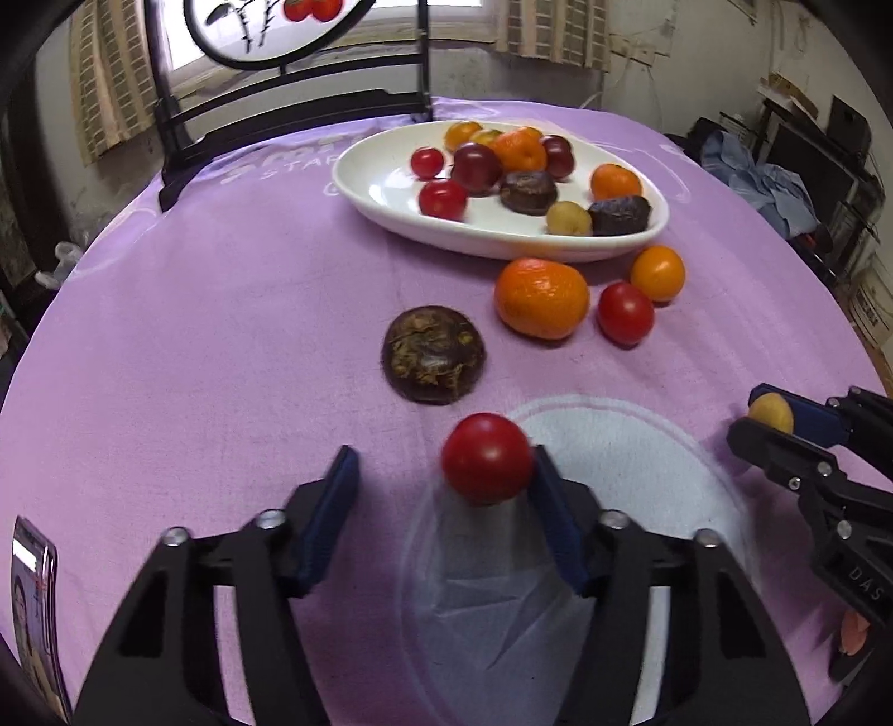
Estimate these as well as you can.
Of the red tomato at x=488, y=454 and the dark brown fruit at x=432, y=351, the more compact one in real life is the red tomato.
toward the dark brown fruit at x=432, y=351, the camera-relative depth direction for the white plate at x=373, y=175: closer
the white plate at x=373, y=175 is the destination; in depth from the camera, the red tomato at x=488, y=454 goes farther
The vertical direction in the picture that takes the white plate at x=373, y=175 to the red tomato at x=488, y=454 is down.
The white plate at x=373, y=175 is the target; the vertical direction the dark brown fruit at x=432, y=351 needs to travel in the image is up.
